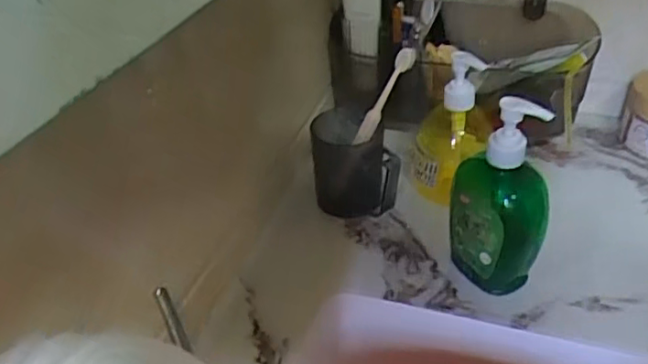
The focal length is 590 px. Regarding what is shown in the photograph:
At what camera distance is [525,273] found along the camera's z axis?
21.91 inches

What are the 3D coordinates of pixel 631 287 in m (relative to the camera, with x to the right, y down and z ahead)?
(0.287, 0.098, 0.551)

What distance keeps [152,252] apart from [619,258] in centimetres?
55.1

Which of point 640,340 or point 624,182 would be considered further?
point 624,182

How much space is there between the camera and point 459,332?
0.550 meters

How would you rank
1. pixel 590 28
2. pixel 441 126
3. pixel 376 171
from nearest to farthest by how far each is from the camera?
pixel 376 171 → pixel 441 126 → pixel 590 28

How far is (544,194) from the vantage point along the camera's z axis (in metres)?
0.506

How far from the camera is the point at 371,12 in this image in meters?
0.721

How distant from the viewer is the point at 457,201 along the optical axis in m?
0.541

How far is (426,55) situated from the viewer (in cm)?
72.2

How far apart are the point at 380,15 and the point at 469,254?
0.325 metres

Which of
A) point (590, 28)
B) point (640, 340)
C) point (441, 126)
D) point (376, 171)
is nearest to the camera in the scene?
point (640, 340)

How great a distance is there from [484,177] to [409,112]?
0.331m

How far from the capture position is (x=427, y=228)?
2.245 ft

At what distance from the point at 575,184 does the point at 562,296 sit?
184 mm

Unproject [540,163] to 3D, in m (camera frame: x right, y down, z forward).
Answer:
(0.263, -0.023, 0.719)

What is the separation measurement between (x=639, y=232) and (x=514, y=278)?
16.4 centimetres

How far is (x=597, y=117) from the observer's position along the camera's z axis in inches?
30.83

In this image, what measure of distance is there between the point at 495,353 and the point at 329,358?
0.166m

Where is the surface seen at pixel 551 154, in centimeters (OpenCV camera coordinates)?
(28.3, -3.5, 73.7)

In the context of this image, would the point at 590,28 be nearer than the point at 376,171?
No

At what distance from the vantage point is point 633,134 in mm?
706
